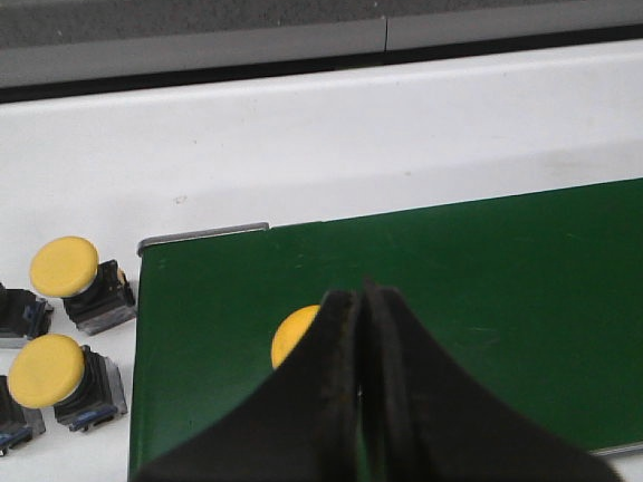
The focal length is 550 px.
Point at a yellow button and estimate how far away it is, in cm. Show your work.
Position in the image: (46, 374)
Edges: (22, 348), (68, 394)
Apparent size = sqrt((68 - 22)^2 + (394 - 348)^2) = 65 px
Actual size ≈ 3.6 cm
Depth = focal length * actual size / apparent size = 550 * 3.6 / 65 = 30.5 cm
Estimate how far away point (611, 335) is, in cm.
30.3
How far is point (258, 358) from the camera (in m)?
0.30
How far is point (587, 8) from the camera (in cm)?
47.4
